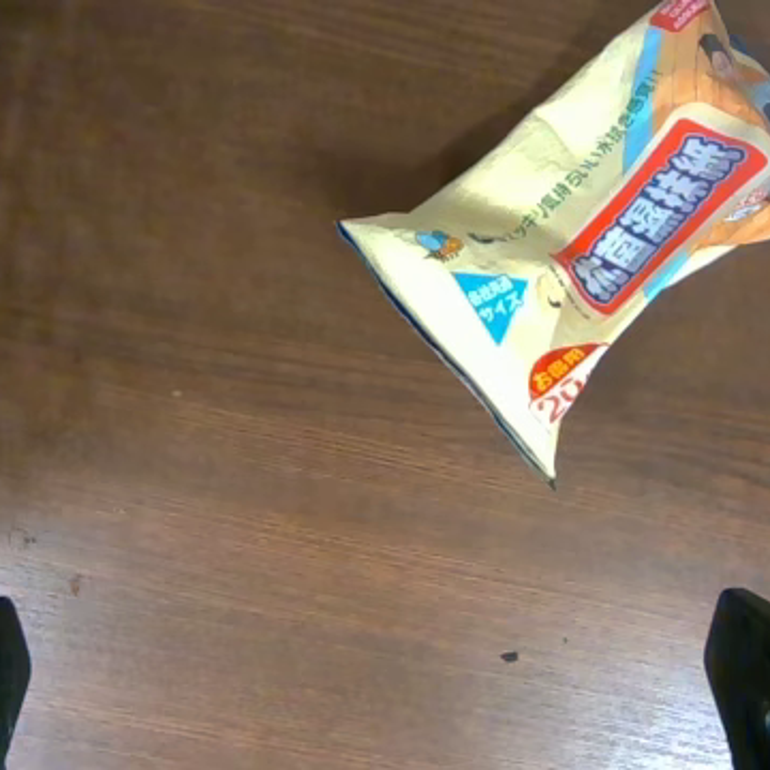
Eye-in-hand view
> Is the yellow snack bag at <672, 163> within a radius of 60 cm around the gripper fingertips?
yes
